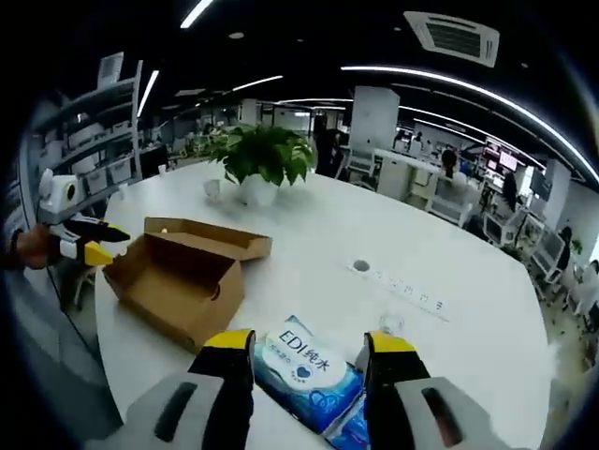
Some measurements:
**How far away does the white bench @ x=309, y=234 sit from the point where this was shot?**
The camera is 56.2 cm from the white bench @ x=309, y=234.

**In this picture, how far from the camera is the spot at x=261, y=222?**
60.2 cm, roughly.

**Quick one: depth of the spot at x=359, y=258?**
The camera is 48.8 cm from the spot at x=359, y=258.

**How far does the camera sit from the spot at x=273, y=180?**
Maybe 60.7 cm.

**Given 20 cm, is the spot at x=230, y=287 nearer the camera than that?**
No

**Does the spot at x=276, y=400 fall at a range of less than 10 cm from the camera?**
No

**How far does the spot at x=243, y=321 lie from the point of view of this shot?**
About 31.0 cm.

